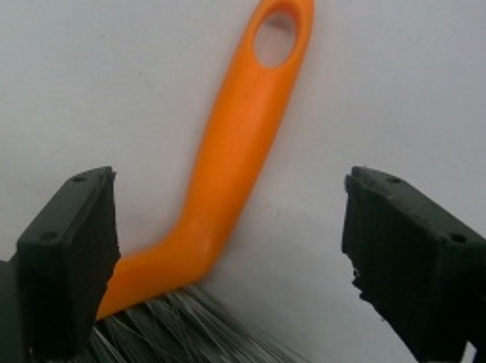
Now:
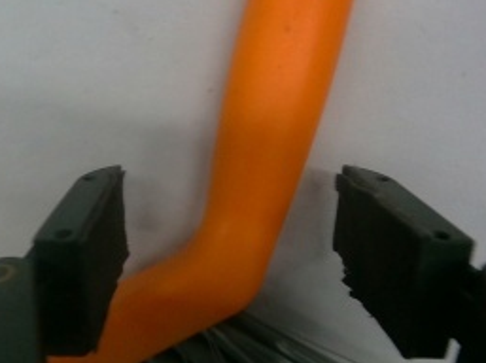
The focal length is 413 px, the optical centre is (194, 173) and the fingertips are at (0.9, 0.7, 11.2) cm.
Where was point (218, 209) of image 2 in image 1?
[190, 213]
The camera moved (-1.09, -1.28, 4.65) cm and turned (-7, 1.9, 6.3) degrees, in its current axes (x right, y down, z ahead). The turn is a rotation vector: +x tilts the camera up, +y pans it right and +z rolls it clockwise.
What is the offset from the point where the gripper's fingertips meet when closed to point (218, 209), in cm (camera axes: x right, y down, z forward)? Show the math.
In image 1: (190, 213)
Lens distortion: small
Without the rotation = (190, 213) rotated by (7, -1.9, -6.3) degrees = (178, 163)
Shift in y = 163 − 209 = -46 px
Pixels from centre = 163 − 173 = -10 px
Depth = (focal length × move down − pixels from centre × move ahead) / shift = (413 × (-1.28) − (-10) × 4.65) / (-46) = (-528.64 − (-46.5)) / (-46) = -482.14 / (-46) = 10.5 cm
Right of the camera = (x − centre x) × depth / focal length = (218 − 194) × 10.5 / 413 = 0.6 cm
Down from the camera = (y − centre y) × depth / focal length = (209 − 173) × 10.5 / 413 = 0.9 cm
From the fingertips = (right, down, depth) − fingertips = (0.6, 0.9, 10.5) − (0.9, 0.7, 11.2) = (-0.3, 0.2, -0.7) cm
Between the fingers? yes
